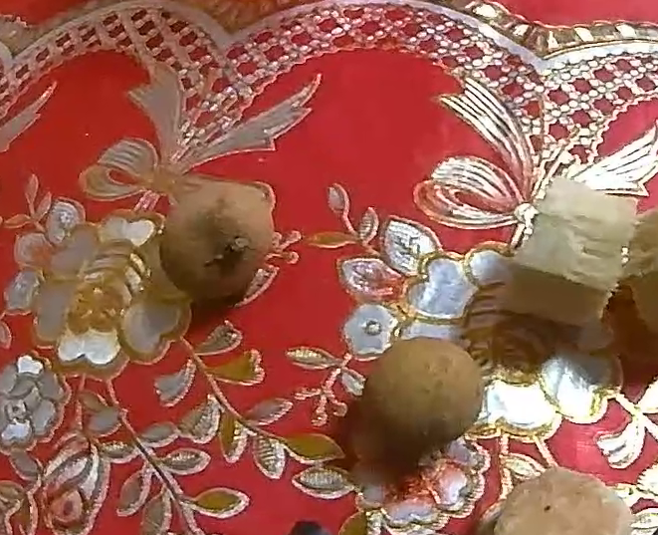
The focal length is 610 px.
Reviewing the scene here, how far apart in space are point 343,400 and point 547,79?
0.119m

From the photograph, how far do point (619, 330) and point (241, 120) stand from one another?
12.6cm

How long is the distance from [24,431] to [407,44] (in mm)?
163

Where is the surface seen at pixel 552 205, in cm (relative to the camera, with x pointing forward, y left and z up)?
(11.8, -4.5, 1.3)

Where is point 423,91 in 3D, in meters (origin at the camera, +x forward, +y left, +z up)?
(0.182, -0.027, 0.055)

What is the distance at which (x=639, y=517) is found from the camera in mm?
112

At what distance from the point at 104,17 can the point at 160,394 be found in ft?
0.562

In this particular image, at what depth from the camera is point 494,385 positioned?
0.435ft

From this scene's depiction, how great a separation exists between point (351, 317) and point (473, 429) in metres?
0.040

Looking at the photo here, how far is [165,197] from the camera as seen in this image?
17.5 cm

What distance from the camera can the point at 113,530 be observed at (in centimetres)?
13.0

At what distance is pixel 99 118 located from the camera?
20.0cm

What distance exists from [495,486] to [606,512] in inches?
1.07

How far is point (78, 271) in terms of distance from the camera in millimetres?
168

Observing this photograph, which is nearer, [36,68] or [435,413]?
[435,413]

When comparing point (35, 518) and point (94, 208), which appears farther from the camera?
point (94, 208)

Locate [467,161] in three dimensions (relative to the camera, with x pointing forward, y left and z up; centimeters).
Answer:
(16.6, -3.7, 3.0)

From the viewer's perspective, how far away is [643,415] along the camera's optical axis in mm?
123

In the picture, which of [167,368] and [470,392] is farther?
[167,368]

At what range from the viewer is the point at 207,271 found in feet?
0.457

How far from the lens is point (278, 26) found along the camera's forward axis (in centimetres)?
20.7

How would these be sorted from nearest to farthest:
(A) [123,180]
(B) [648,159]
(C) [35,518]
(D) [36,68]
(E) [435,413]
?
(E) [435,413] < (C) [35,518] < (B) [648,159] < (A) [123,180] < (D) [36,68]

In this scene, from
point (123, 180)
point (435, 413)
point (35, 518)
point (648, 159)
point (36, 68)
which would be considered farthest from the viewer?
point (36, 68)
